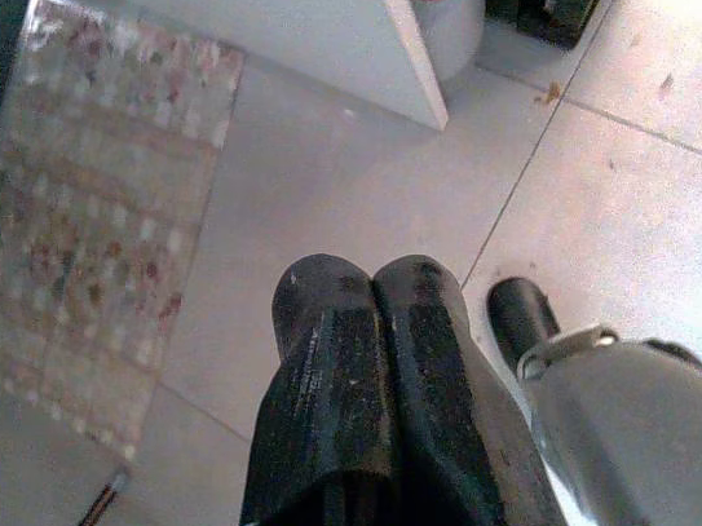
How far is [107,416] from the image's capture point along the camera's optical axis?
795mm

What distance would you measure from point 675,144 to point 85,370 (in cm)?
84.3

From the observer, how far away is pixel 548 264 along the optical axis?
0.610 metres

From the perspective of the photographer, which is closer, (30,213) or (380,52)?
(380,52)

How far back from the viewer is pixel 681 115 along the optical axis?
1.865 feet

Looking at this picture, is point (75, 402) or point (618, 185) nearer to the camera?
point (618, 185)

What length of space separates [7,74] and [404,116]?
63.3 centimetres

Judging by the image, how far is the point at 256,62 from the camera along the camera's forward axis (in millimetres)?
684

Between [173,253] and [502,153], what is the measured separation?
0.460 m

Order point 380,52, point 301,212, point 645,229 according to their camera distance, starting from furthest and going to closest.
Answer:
point 301,212 → point 645,229 → point 380,52

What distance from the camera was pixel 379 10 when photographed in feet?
0.964

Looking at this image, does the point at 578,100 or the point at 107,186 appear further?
the point at 107,186

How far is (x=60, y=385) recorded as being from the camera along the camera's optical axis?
32.16 inches

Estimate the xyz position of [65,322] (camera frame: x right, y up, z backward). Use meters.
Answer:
(-0.444, -0.092, -0.805)

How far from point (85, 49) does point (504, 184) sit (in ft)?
2.060

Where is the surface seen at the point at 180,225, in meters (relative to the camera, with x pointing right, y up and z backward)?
(-0.242, 0.053, -0.736)

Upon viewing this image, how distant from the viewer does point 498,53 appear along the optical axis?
604mm

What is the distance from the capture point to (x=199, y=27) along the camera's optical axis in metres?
0.679

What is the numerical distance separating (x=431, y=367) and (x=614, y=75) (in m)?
0.626

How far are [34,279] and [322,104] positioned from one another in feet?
1.768

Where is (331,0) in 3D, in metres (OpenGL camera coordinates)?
(-0.012, 0.157, -0.312)

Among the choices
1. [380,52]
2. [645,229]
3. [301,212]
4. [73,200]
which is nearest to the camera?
[380,52]

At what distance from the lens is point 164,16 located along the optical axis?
711mm
